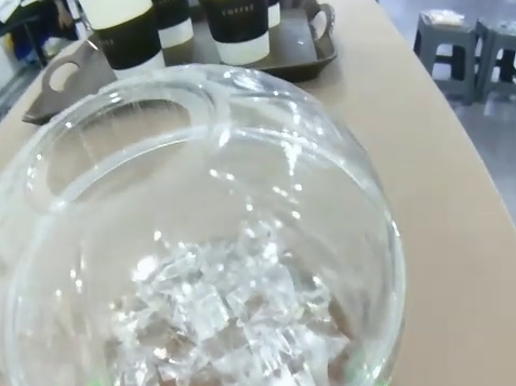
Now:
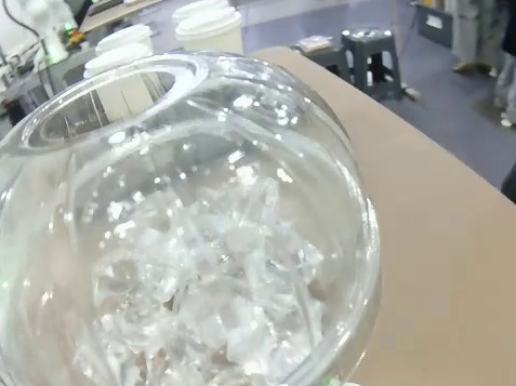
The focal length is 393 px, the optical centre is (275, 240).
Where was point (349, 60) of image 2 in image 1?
[478, 47]
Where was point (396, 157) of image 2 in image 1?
[406, 154]
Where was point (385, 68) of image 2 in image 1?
[515, 70]
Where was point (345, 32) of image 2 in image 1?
[482, 18]
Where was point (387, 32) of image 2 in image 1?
out of view
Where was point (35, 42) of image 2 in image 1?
out of view
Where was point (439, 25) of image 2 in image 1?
out of view
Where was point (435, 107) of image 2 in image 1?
out of view
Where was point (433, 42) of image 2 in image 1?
out of view
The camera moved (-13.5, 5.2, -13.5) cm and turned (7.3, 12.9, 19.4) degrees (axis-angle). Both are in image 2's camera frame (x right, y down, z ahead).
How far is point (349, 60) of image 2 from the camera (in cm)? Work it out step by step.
Same point in image 1: (478, 47)
Lens distortion: too large to triangulate
Estimated depth ≈ 207.1 cm
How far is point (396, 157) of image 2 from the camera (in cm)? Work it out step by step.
Same point in image 1: (406, 154)
Lens distortion: too large to triangulate
Estimated depth ≈ 46.2 cm
